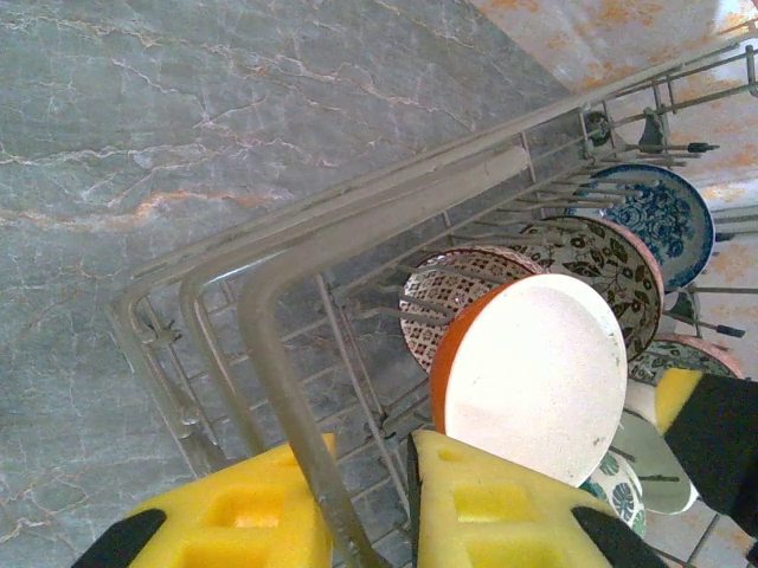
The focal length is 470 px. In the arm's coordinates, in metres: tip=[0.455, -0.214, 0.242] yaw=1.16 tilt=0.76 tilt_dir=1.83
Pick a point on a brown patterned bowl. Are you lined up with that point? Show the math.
Brown patterned bowl: at (451, 290)
Going straight down, the gripper lands at: (169, 350)
Offset right in the picture ≈ 0.164 m
Offset up in the picture ≈ 0.029 m
Picture right, in the arm's axes = (cos(yaw), sin(yaw)) = (cos(1.16), sin(1.16)) = (0.399, 0.917)
Picture up, in the arm's axes = (-sin(yaw), cos(yaw)) = (-0.917, 0.399)
Move = offset right × picture right + offset up × picture up = 0.164 × (0.399, 0.917) + 0.029 × (-0.917, 0.399) = (0.039, 0.162) m
New position = tip + move = (0.455, -0.214) + (0.039, 0.162) = (0.494, -0.052) m
Distance to move = √(0.039² + 0.162²) = 0.167 m
Lined up (within 0.02 m)? 0.167 ≥ 0.02, so no
